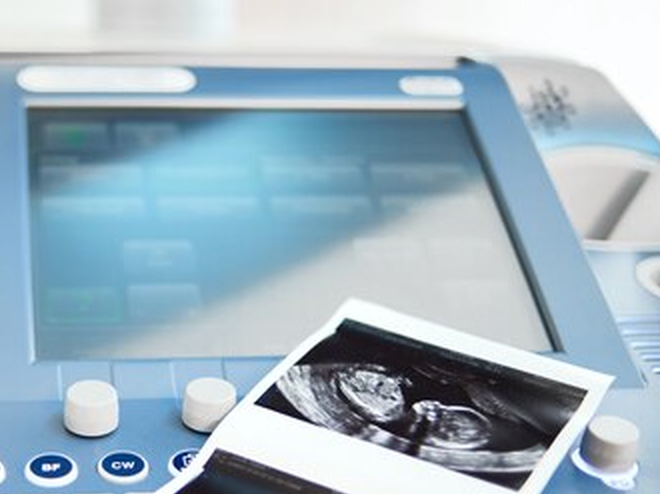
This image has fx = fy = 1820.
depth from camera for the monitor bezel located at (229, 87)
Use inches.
I'd say 32.0 inches.
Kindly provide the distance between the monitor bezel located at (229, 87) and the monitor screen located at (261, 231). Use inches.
Looks like 3.1 inches.
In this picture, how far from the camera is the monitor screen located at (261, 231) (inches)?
The camera is 30.4 inches from the monitor screen located at (261, 231).
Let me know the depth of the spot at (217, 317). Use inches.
The camera is 29.0 inches from the spot at (217, 317).
